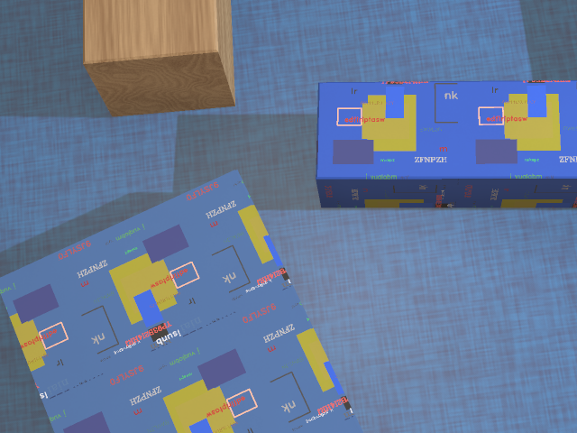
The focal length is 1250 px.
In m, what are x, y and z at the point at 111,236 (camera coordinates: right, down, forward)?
(-0.079, 0.009, 0.558)

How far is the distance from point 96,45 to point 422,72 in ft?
0.52

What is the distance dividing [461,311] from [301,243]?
0.261 feet

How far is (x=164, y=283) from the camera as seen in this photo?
54.9 cm

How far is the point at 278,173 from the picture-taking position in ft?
1.95

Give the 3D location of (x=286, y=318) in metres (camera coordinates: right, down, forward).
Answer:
(-0.001, 0.044, 0.539)

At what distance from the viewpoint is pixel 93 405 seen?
0.53 meters

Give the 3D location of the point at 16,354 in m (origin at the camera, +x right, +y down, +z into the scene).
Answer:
(-0.125, 0.063, 0.576)

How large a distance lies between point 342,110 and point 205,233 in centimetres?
8.2

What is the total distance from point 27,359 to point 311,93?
0.604ft

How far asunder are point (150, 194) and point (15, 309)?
8.7 cm

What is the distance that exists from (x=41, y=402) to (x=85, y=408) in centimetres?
4.2

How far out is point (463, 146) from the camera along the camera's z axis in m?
0.55

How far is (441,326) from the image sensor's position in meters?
0.56

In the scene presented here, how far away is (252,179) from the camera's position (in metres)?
0.59

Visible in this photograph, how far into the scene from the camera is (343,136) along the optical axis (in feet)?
1.81

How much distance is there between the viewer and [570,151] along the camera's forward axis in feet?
1.78

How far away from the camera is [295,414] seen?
525 millimetres
